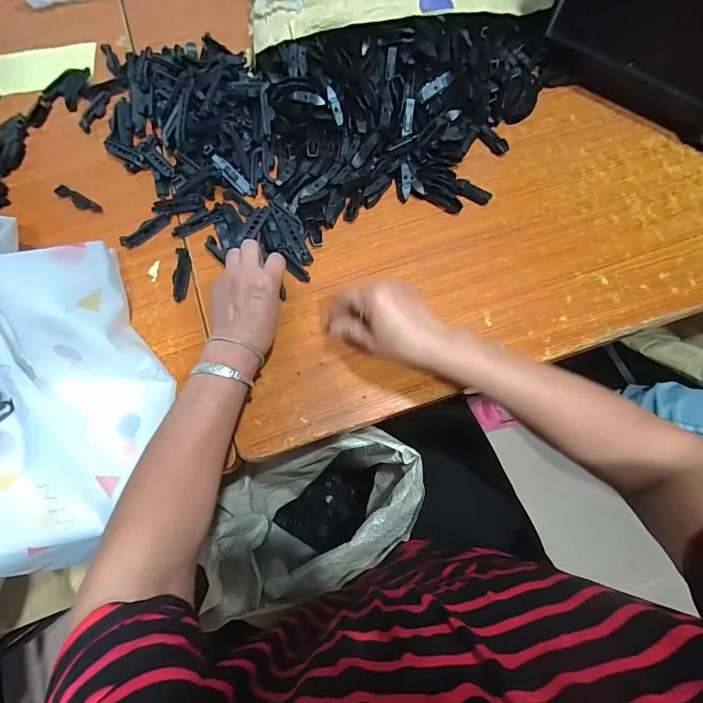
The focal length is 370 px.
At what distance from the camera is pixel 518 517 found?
1.644ft

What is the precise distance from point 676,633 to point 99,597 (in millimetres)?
339

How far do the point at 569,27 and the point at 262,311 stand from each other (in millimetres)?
572

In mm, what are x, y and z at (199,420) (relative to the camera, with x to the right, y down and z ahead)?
(-140, 64, 328)

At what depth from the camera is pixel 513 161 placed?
1.780 feet

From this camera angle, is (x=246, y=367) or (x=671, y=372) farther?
(x=671, y=372)

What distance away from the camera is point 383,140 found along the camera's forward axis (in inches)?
20.84

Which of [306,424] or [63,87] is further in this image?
[63,87]

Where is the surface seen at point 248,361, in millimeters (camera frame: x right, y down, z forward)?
(-108, 12, 377)

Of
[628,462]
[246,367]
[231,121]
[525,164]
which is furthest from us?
[525,164]

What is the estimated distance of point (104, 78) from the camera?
599 mm

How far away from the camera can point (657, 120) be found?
55.3 cm

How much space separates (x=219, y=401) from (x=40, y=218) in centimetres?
43.2

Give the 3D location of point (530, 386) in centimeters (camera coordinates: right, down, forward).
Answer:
(15.7, 3.2, 32.8)

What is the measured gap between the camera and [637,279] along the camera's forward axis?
0.48m

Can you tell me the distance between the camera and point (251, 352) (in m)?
0.38

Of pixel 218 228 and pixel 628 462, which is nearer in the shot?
pixel 628 462

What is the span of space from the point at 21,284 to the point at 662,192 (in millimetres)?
755

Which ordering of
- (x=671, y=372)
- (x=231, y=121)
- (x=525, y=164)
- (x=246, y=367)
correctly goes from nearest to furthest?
(x=246, y=367) → (x=231, y=121) → (x=525, y=164) → (x=671, y=372)

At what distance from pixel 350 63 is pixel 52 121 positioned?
1.522ft

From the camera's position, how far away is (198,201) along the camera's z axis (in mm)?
506

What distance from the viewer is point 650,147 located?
0.54 meters

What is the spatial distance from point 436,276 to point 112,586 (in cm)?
44.7
